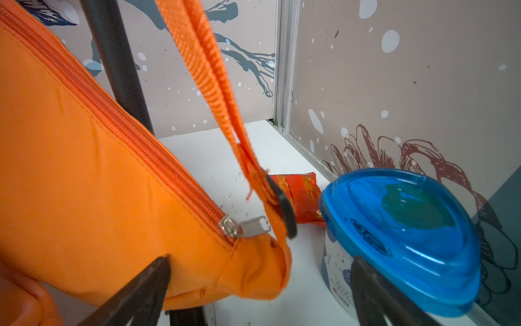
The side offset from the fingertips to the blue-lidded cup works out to 4.2 in to the right.
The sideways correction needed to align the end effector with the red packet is 2.3 in to the right.
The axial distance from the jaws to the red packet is 6.4 in.
